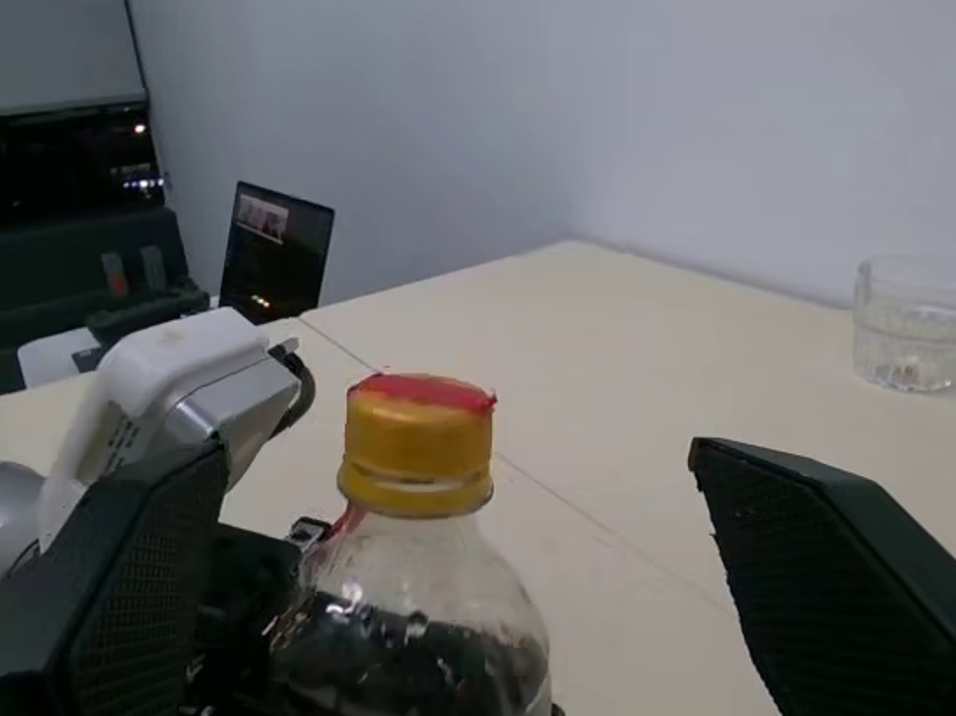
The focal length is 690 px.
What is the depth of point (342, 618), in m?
0.13
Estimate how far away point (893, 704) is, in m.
0.06
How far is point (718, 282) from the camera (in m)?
0.70
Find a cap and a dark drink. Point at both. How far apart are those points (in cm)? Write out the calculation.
Cap: at (417, 442), depth ≈ 11.9 cm
Dark drink: at (428, 662), depth ≈ 12.9 cm
Gap in the image plane ≈ 4.2 cm
Depth gap = 12.9 - 11.9 = 1.0 cm
Total distance = sqrt(gap in the image plane^2 + depth gap^2) = sqrt(4.2^2 + 1.0^2) = 4.3 cm
